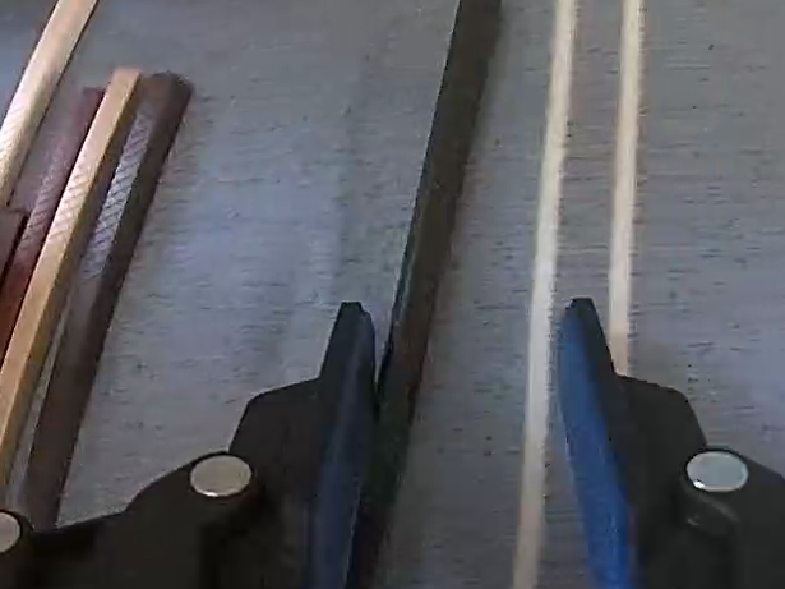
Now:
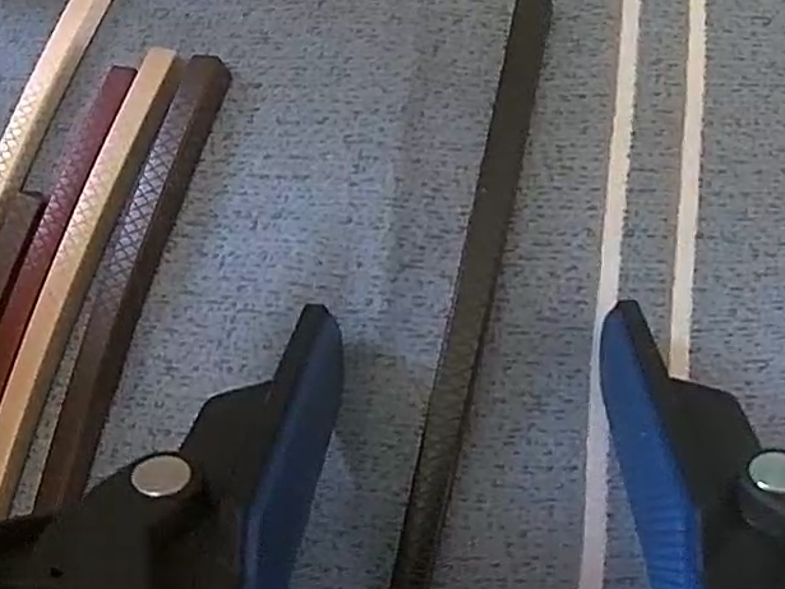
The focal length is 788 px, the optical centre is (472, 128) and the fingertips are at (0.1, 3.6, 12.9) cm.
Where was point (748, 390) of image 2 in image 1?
[690, 374]
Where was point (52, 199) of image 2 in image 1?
[33, 214]
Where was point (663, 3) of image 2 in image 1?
out of view
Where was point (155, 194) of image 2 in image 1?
[121, 205]
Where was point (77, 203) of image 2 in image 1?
[54, 217]
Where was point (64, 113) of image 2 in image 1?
[44, 134]
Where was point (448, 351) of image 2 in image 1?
[395, 341]
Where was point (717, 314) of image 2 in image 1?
[657, 298]
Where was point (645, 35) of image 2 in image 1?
[581, 24]
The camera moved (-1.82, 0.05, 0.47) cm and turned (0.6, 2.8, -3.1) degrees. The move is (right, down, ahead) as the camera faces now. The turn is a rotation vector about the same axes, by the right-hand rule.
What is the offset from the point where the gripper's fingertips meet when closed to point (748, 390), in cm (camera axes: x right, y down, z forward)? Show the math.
Same point in image 1: (690, 374)
Lens distortion: too large to triangulate
Depth by eye ≈ 11.8 cm
Right of the camera ≈ 4.5 cm
Down from the camera ≈ 4.3 cm
From the fingertips = (right, down, depth) - fingertips = (4.5, 4.3, 11.8) - (0.1, 3.6, 12.9) = (4.4, 0.7, -1.1) cm
Would the fingertips close on that exact spot? maybe
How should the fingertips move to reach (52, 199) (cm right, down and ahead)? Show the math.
Same point in image 1: (33, 214)
Lens distortion: too large to triangulate
Depth by eye ≈ 13.3 cm
Right of the camera ≈ -7.9 cm
Down from the camera ≈ 1.3 cm
From the fingertips = (right, down, depth) - fingertips = (-7.9, 1.3, 13.3) - (0.1, 3.6, 12.9) = (-8.0, -2.3, 0.4) cm
Would the fingertips close on that exact spot? no
